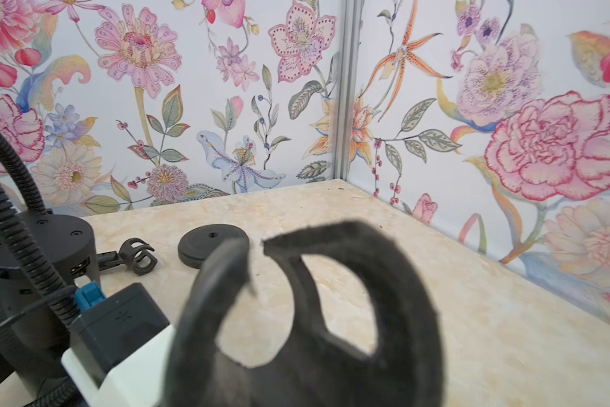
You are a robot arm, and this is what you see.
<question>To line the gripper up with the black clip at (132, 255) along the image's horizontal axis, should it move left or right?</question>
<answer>left</answer>
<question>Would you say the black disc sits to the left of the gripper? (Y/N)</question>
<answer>Y</answer>
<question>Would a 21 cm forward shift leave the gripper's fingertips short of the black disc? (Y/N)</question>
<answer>Y</answer>
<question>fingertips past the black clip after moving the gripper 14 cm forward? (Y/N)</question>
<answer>N</answer>
